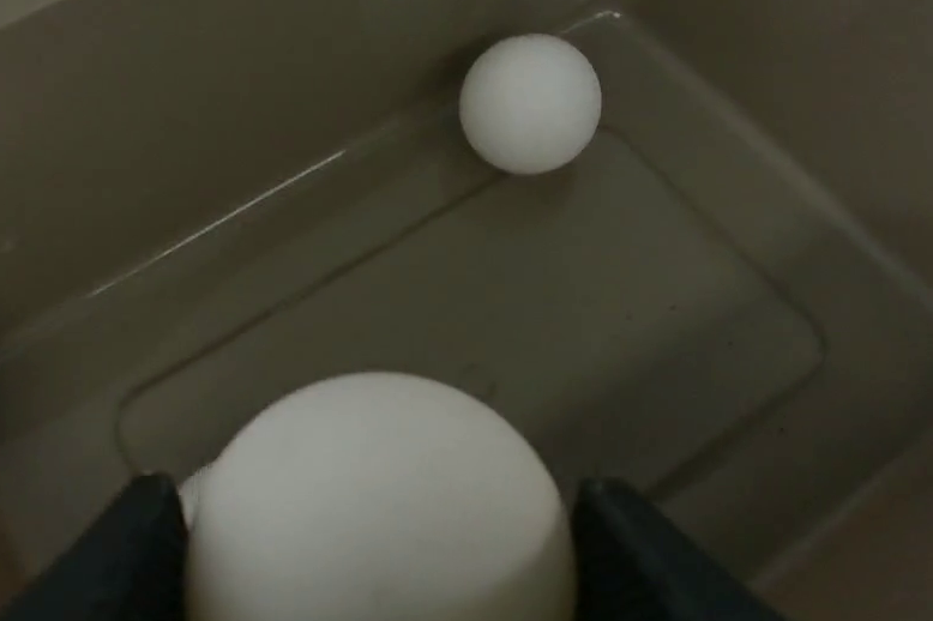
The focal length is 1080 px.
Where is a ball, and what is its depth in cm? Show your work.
Pixel: (529, 102)
Edge pixels: (459, 104), (601, 104)
Size in the image = 601 - 459 = 142 px
Physical size ≈ 4.0 cm
Distance = focal length · physical size / size in the image = 1080 · 4.0 / 142 = 30.4 cm
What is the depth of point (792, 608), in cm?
26.3
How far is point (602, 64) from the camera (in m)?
0.360
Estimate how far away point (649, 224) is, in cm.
32.8
